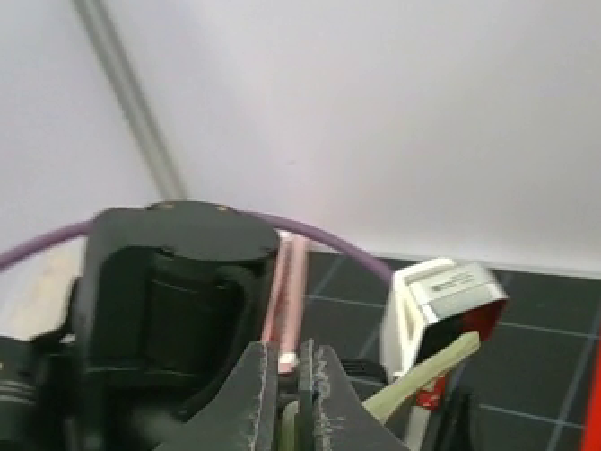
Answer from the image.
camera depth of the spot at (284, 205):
921 millimetres
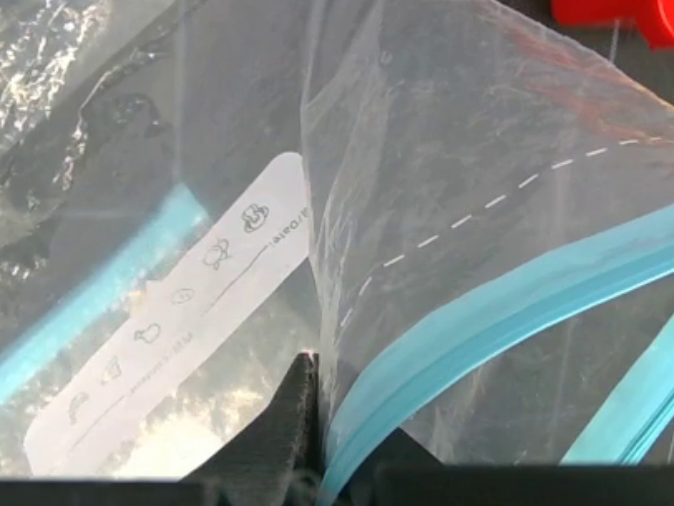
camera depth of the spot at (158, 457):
269 millimetres
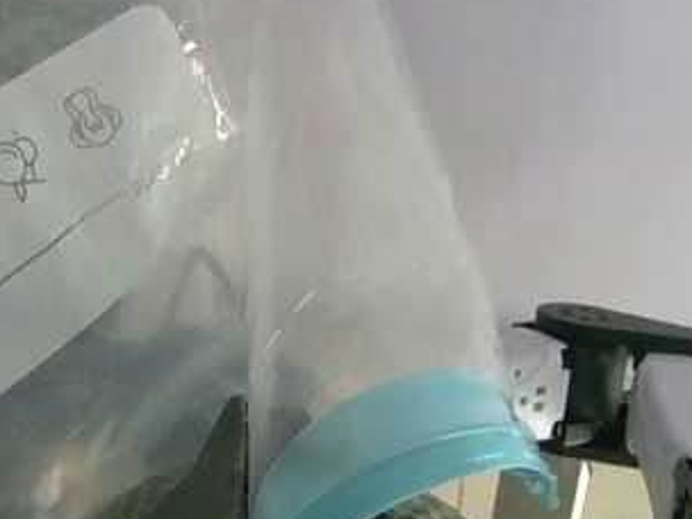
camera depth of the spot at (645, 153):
672 millimetres
